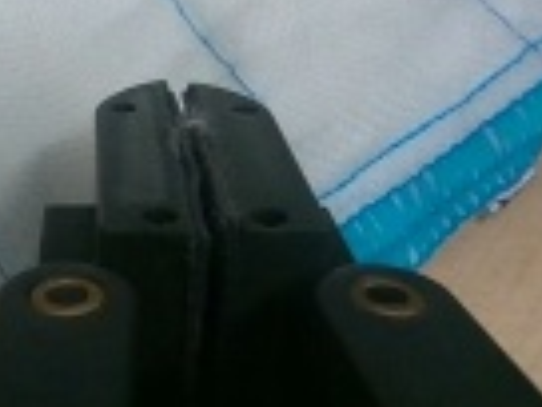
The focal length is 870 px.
When point x=488, y=145 and point x=185, y=373 are compared by distance to the camera, the closer is point x=185, y=373.
The z-distance from the camera to point x=225, y=393 is 80 millimetres.
Between point x=153, y=325 and point x=416, y=113, the lens is nearest to point x=153, y=325.
The distance from the camera to point x=520, y=189 is 144 millimetres.
Measured from the camera, point x=420, y=21 is 138 millimetres away.
